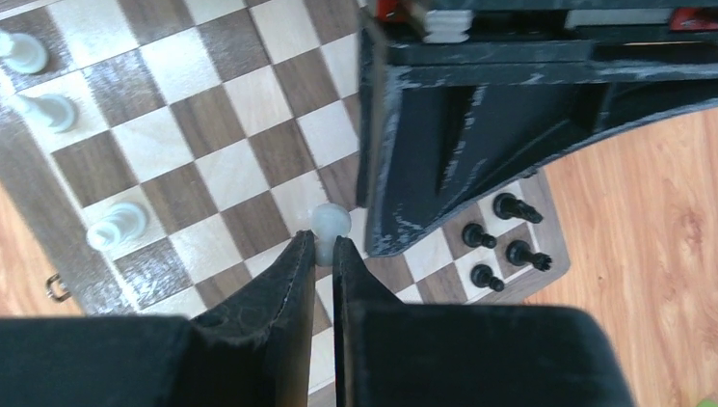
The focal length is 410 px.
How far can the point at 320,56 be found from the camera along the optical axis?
225 millimetres

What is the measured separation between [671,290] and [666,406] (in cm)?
11.3

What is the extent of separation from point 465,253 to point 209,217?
0.528 ft

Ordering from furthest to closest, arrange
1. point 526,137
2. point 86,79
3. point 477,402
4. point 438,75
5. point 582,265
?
1. point 582,265
2. point 86,79
3. point 526,137
4. point 438,75
5. point 477,402

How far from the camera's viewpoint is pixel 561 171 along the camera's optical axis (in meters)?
0.319

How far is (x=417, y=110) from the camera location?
4.89 inches

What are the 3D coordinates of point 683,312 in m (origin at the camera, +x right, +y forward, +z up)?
(0.292, 0.385, -0.098)

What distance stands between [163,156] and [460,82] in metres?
0.166

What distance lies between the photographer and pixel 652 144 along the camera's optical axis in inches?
13.51

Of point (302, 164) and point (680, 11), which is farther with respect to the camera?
point (302, 164)

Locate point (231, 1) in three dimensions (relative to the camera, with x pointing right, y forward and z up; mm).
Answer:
(-66, 207, 104)

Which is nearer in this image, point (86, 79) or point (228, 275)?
point (86, 79)

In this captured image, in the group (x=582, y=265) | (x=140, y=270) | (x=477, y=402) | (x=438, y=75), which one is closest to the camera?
(x=477, y=402)

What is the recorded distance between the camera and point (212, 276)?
8.91 inches

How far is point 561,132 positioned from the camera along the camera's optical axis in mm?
127

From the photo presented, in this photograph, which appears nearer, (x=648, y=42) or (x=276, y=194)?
(x=648, y=42)

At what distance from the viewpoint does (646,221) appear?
354 millimetres

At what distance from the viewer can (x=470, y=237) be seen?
265 mm

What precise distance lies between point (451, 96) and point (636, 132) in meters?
0.289

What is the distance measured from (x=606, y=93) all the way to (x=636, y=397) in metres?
0.382

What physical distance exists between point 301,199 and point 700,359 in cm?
41.6

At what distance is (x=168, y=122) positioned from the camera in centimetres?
20.7

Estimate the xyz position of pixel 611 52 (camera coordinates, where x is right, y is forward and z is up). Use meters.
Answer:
(0.064, 0.106, 0.038)
